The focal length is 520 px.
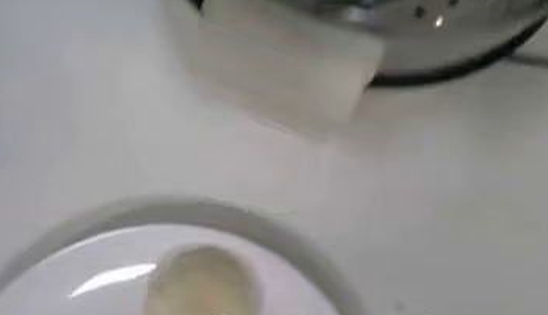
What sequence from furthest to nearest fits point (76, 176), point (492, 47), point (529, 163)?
point (529, 163) → point (76, 176) → point (492, 47)

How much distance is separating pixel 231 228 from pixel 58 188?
13.6 centimetres

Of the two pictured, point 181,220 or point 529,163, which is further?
point 529,163

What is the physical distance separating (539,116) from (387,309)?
236 mm

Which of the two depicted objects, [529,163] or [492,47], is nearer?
[492,47]

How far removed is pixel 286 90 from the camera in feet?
0.839

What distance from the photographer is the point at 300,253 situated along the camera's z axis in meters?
0.422

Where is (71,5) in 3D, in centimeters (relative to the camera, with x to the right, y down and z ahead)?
(-16.3, -12.2, 44.7)

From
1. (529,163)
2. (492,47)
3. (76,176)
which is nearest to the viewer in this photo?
(492,47)

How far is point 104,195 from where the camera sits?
0.414 meters

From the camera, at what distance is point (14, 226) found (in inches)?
15.79

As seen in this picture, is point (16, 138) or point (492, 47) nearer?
point (492, 47)

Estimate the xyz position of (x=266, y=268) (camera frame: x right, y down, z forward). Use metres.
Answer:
(-0.005, 0.085, 0.391)

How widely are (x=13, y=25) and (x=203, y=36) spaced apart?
0.849 feet

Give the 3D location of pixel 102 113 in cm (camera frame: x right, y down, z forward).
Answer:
(-13.5, -3.4, 42.9)

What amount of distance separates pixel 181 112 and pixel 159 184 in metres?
0.062

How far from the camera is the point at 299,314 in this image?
393 mm

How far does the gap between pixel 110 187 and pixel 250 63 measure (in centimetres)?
21.1

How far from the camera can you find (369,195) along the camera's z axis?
443 millimetres

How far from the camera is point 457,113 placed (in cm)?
47.1

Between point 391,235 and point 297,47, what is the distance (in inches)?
9.30

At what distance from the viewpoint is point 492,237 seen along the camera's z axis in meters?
0.451

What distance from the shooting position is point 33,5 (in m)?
0.443
